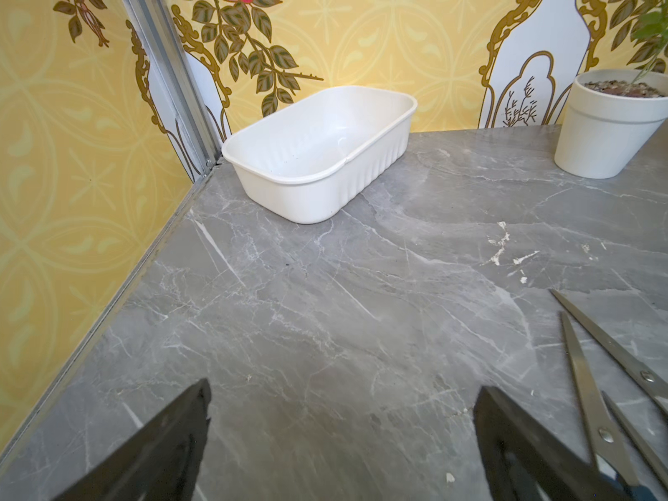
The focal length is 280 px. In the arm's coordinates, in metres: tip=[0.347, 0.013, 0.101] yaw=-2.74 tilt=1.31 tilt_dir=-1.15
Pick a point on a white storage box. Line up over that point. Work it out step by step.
White storage box: pixel (309, 155)
Spot straight below the gripper: (354, 472)
Error right in the image ≈ -0.050 m
Error up in the image ≈ 0.363 m
Image right, in the arm's axes = (cos(yaw), sin(yaw)) = (cos(-2.74), sin(-2.74)) = (-0.920, -0.391)
Image up, in the arm's axes = (-sin(yaw), cos(yaw)) = (0.391, -0.920)
Move = error right × image right + error up × image up = -0.050 × (-0.920, -0.391) + 0.363 × (0.391, -0.920) = (0.188, -0.314) m
Goal = tip + move = (0.347, 0.013) + (0.188, -0.314) = (0.535, -0.301) m
Length of the move = √(0.188² + (-0.314)²) = 0.366 m
Lined up to begin with (within 0.02 m)? 0.366 ≥ 0.02, so no
